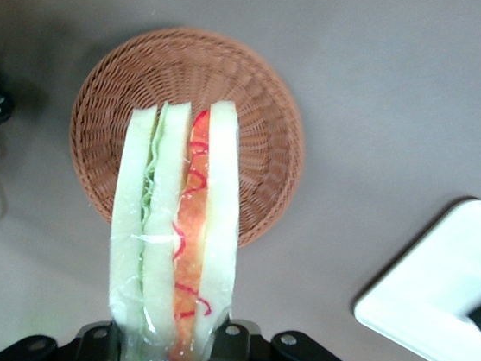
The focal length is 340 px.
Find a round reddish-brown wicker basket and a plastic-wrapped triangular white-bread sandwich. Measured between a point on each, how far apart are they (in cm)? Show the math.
Round reddish-brown wicker basket: at (175, 66), depth ≈ 41.7 cm
Plastic-wrapped triangular white-bread sandwich: at (177, 193), depth ≈ 12.5 cm
Gap across the image ≈ 16.2 cm
Depth gap = 41.7 − 12.5 = 29.2 cm
Total distance = √(gap across the image² + depth gap²) = √(16.2² + 29.2²) = 33.4 cm
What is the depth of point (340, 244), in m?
0.513
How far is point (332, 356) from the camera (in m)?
0.101
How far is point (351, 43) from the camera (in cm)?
40.4
